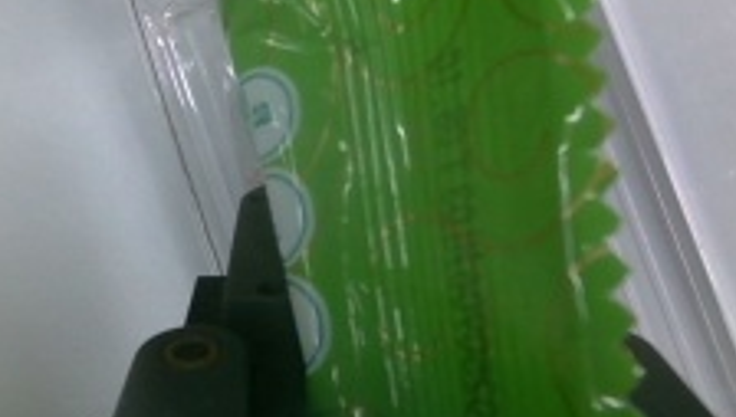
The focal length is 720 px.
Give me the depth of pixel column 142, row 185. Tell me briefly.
Depth: 0.23 m.
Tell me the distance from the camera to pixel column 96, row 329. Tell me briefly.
Roughly 0.23 m from the viewpoint.
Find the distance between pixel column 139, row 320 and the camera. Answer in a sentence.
It's roughly 0.23 m from the lens.
